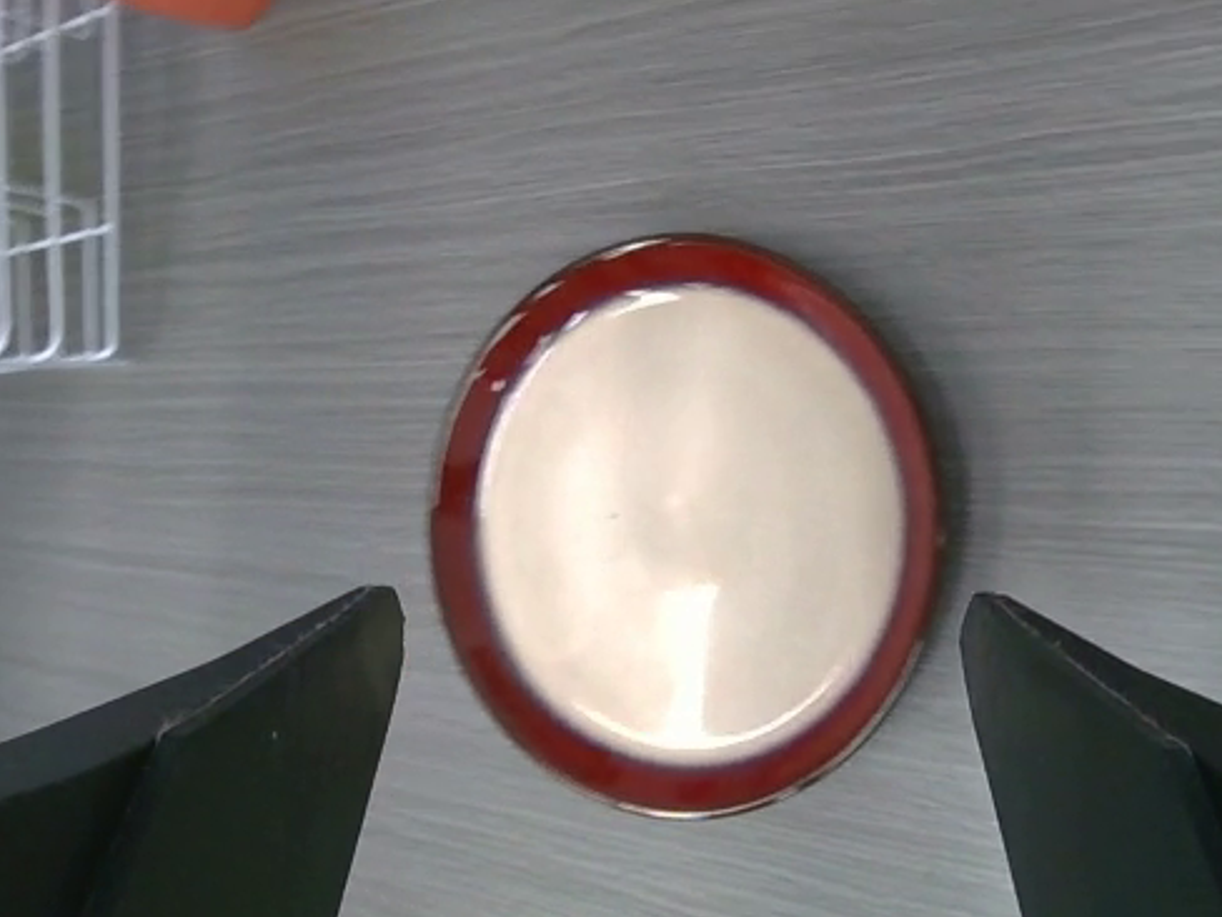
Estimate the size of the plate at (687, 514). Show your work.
Actual size ≈ 19.7 cm
Opposite edges: (631, 806), (743, 246)
Size in the image = sqrt((743 - 631)^2 + (806 - 246)^2) = 571 px
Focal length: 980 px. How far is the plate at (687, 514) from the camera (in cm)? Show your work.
Distance = focal length * actual size / size in the image = 980 * 19.7 / 571 = 33.8 cm
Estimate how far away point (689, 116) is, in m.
0.360
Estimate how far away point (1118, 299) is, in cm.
29.5
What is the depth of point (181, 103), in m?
0.489
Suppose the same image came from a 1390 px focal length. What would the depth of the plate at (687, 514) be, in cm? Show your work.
Distance = focal length * actual size / size in the image = 1390 * 19.7 / 571 = 48.0 cm
